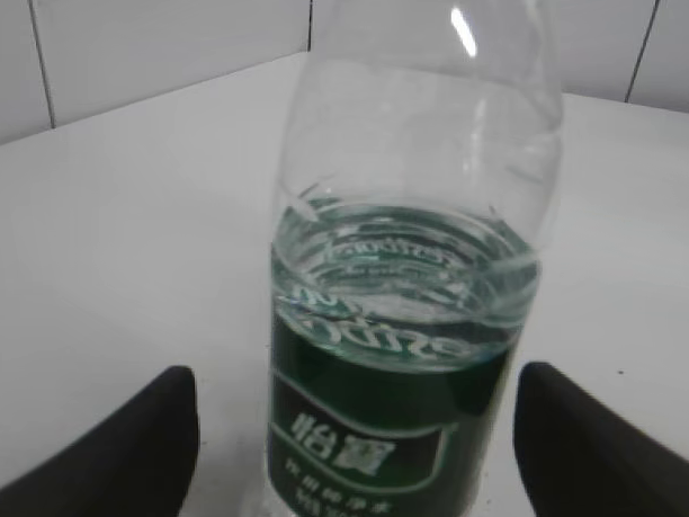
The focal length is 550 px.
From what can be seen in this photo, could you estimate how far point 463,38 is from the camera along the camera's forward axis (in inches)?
25.44

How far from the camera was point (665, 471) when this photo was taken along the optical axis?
0.249ft

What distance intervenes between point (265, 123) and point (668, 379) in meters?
0.344

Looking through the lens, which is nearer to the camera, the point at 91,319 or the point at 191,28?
the point at 91,319

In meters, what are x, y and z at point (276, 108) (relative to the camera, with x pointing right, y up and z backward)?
(-0.062, 0.135, -0.497)

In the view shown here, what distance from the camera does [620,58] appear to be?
0.609m

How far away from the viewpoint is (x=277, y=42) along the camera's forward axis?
650 mm

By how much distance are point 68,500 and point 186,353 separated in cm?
15.4

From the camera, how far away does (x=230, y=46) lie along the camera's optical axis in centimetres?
57.2

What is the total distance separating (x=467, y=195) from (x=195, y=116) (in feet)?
0.777

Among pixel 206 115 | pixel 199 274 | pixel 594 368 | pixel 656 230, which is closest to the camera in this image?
pixel 594 368

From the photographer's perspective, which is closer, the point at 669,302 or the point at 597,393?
the point at 597,393

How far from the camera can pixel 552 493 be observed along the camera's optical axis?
97 millimetres

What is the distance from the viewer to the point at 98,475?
75 mm

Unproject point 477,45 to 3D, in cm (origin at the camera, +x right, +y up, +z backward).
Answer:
(15.5, 24.7, -63.8)

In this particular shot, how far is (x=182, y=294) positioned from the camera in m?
0.253

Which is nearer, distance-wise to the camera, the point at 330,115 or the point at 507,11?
the point at 330,115

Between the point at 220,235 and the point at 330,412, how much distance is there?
202 millimetres

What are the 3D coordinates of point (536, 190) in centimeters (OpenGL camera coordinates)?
(13.3, 4.7, -38.3)

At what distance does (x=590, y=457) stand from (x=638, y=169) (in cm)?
40.7

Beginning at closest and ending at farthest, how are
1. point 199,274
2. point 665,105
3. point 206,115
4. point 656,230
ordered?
point 199,274, point 656,230, point 206,115, point 665,105

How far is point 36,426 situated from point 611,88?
64.6 centimetres

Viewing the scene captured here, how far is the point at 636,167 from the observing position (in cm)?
43.3
